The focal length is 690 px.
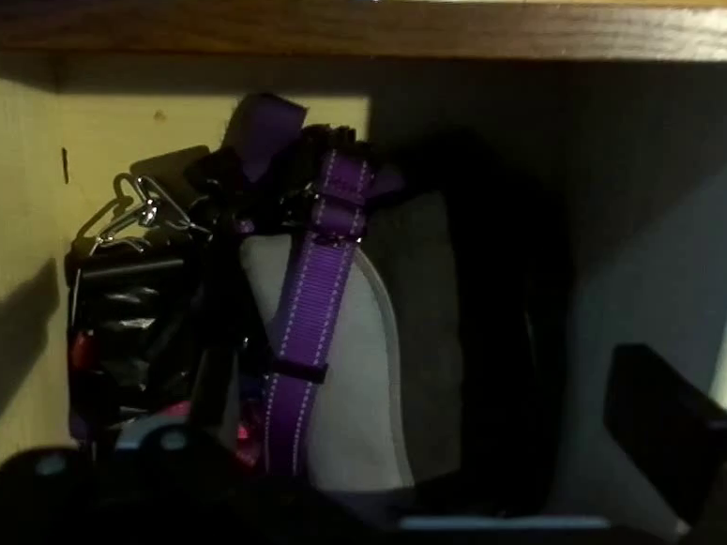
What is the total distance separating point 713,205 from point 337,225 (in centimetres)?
15.6

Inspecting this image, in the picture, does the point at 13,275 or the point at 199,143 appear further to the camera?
the point at 199,143

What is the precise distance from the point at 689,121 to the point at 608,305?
10.1cm

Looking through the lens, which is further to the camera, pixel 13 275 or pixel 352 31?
pixel 13 275

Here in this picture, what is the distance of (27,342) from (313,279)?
0.132 m

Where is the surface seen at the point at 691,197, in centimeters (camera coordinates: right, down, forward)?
(13.3, -3.1, 30.0)

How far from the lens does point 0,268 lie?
251 millimetres

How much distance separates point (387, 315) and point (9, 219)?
0.584 feet

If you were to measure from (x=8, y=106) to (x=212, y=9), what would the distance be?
12.3 cm

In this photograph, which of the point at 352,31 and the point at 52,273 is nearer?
the point at 352,31

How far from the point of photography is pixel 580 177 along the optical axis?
390 millimetres

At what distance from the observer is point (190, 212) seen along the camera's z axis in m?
0.372

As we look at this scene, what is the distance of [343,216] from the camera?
1.099 ft

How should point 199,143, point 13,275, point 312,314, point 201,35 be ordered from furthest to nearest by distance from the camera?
1. point 199,143
2. point 312,314
3. point 13,275
4. point 201,35

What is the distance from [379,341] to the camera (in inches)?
13.55

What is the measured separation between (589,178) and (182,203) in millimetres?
219

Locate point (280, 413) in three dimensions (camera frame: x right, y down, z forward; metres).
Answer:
(-0.042, 0.070, 0.337)

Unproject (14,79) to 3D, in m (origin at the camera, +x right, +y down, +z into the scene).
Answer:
(-0.143, -0.079, 0.271)

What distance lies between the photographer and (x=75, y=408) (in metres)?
0.355

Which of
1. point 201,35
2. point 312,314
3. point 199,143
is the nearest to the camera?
point 201,35

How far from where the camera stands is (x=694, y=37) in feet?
0.716

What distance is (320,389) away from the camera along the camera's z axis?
1.109 feet

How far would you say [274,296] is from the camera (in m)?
0.342
